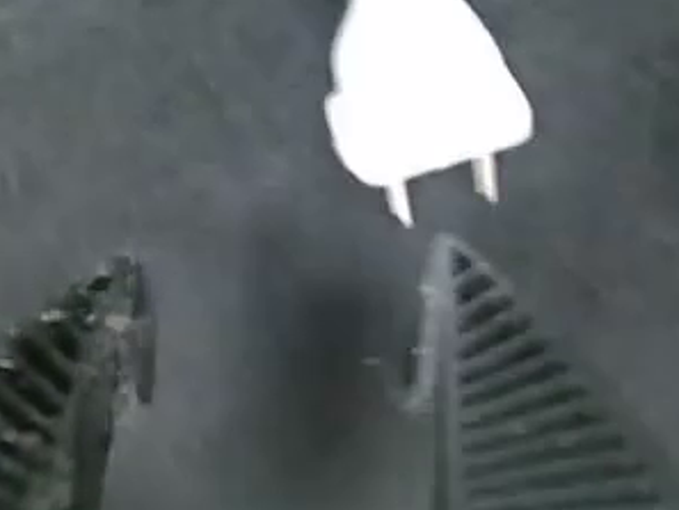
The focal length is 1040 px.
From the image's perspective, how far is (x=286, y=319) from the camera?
165mm

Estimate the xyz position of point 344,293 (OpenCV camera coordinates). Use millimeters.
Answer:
(1, 6, 164)

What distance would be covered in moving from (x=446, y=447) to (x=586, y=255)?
0.08m

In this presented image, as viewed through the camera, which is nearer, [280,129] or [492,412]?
[492,412]

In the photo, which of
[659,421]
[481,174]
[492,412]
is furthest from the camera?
[659,421]

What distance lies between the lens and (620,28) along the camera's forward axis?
149 millimetres

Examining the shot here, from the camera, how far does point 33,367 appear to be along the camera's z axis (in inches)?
4.28

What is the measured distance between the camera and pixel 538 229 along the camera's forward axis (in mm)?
164

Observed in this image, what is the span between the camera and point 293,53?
143 mm

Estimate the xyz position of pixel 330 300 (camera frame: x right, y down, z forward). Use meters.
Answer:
(-0.001, 0.007, 0.164)

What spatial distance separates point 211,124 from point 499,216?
0.05 metres

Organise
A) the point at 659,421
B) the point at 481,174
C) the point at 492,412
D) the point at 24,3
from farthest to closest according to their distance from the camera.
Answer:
the point at 659,421, the point at 481,174, the point at 24,3, the point at 492,412

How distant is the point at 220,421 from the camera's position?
0.17 meters

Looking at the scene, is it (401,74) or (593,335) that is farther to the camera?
(593,335)

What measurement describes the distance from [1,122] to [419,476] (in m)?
0.09

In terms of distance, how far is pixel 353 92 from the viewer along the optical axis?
14.6cm

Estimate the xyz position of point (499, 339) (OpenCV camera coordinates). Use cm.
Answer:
(1.7, 0.9, 11.4)

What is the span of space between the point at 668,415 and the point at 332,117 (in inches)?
3.22

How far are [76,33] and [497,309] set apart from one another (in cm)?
6.7

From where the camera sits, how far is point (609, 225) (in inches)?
6.50

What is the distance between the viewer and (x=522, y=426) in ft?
0.34
